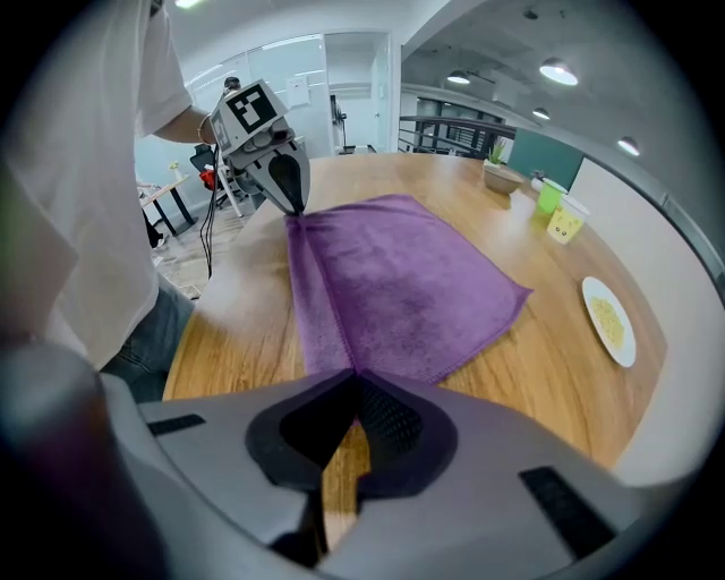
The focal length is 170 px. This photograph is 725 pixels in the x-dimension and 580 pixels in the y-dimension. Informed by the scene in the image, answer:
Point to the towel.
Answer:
(397, 283)

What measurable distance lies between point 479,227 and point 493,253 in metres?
0.067

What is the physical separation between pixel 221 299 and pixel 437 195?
0.421 m

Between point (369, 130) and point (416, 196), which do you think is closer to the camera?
point (416, 196)

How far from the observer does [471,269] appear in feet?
0.606

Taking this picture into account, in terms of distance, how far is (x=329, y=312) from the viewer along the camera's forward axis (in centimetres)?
16.0

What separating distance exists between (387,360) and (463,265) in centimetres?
14.7

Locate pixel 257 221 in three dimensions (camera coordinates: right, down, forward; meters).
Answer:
(-0.201, -0.126, 0.292)

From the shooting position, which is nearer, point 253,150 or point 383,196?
point 253,150

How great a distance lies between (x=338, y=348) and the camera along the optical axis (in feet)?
0.451

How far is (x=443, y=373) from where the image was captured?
0.388 ft

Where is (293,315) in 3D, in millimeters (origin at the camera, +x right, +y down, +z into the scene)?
(-66, 29, 161)

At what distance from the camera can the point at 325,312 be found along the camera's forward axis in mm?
160

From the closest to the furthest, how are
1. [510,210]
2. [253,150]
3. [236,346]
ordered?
1. [236,346]
2. [253,150]
3. [510,210]

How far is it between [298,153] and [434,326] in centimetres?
30.9

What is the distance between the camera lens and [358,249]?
0.213m

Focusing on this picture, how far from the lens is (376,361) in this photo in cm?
12.8

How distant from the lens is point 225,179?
5.207ft
